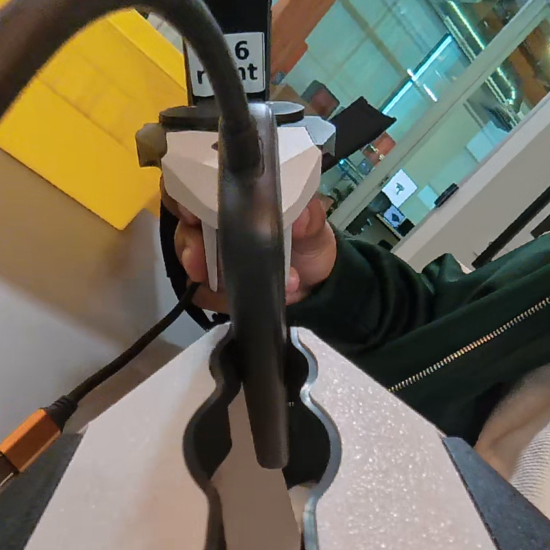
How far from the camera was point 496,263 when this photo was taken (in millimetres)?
466

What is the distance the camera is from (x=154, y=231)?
454 mm

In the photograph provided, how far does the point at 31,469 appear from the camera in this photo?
0.269ft

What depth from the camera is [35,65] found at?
0.056 metres
